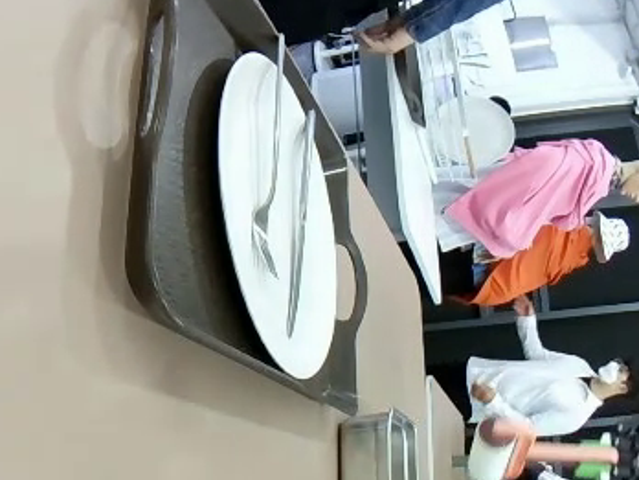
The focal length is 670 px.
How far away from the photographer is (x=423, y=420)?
1.193 metres

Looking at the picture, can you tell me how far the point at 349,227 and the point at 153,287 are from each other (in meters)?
0.440

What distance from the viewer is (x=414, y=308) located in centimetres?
122.7

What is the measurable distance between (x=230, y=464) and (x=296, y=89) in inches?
13.35

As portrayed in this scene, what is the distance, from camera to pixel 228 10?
489 mm

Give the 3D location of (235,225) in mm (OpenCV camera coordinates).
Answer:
(-53, -10, 428)

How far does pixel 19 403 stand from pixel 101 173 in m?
0.127

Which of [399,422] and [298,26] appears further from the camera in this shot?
[298,26]

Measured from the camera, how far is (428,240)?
5.736 ft

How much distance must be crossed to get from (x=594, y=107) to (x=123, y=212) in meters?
4.482

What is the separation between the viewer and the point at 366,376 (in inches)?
31.41

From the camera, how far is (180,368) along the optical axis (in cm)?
36.7

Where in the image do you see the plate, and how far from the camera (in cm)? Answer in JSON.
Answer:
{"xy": [281, 212], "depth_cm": 52.4}

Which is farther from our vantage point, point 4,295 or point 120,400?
point 120,400

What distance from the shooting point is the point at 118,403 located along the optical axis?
30.2 centimetres

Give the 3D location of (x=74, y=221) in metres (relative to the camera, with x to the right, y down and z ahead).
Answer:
(-0.112, -0.010, 0.293)

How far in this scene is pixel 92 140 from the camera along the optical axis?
31.5 centimetres

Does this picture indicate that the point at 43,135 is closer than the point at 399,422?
Yes
